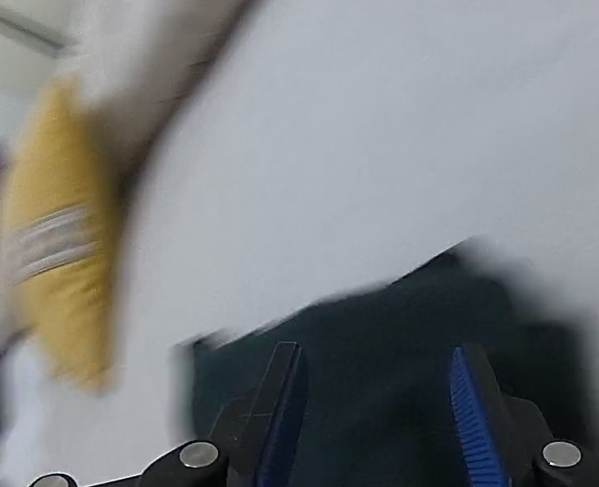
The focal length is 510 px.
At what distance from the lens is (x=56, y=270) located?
2.132ft

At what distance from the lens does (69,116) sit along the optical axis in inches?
25.23

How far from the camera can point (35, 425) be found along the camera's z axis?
1.076 metres

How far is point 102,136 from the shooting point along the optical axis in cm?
67.6

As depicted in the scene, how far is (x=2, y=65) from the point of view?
2.124 meters

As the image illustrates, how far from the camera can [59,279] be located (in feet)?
2.130

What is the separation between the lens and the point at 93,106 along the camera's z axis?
2.154ft

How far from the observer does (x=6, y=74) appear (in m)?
2.163

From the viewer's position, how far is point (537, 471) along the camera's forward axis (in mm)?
70
